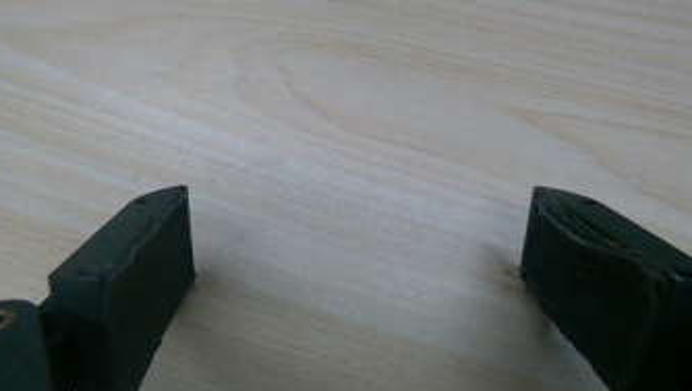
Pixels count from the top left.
(1) Which one is closer to the lens, the surface at (620, 338) or the surface at (231, 238), in this image?
Solution: the surface at (620, 338)
(2) From where this photo was taken, how far away is the surface at (293, 207)? Report lengths in inches.
Solution: about 4.5 inches
(3) I want to know how far the surface at (620, 338) is from the surface at (231, 238). Report lengths in inches.
Solution: about 3.1 inches
